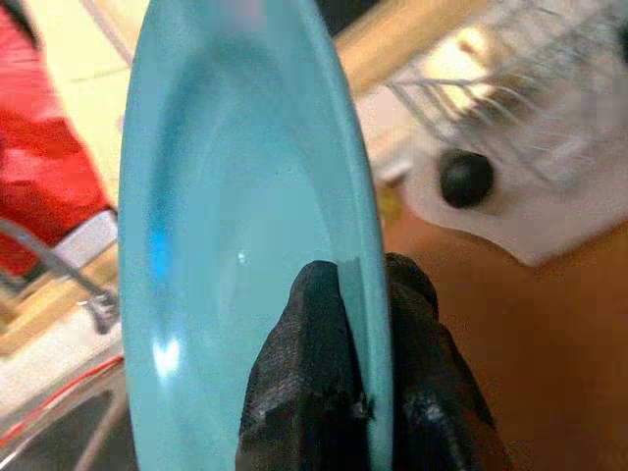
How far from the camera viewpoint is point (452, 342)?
0.225 feet

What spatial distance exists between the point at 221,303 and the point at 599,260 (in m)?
0.211

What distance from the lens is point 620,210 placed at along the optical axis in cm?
24.0

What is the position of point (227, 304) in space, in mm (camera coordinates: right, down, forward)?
(-38, 32, 175)

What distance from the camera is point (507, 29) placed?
473 millimetres

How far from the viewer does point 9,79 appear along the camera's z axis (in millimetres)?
555

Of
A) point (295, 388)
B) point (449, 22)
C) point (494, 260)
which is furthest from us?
point (449, 22)

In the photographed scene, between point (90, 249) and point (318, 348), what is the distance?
2.372 ft

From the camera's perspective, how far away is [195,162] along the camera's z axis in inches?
6.88

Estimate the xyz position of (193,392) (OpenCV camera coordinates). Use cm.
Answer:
(-5.8, 7.8, 19.3)

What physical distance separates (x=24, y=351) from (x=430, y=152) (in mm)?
795

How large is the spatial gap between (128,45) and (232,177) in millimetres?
468

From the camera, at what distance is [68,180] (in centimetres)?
62.5

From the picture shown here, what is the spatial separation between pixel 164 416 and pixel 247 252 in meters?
0.108

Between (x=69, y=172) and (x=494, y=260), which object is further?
(x=69, y=172)

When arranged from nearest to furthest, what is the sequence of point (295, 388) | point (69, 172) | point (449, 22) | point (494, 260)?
point (295, 388), point (494, 260), point (449, 22), point (69, 172)

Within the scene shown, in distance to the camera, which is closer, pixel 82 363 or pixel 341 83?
pixel 341 83

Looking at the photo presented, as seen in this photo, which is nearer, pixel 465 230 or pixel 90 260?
pixel 465 230

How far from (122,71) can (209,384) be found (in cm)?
48.1

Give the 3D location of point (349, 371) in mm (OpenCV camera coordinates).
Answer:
(6, 22, 62)

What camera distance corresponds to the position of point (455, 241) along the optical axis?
338 millimetres

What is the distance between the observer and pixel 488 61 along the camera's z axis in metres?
0.363

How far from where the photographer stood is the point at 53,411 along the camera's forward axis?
0.690 m
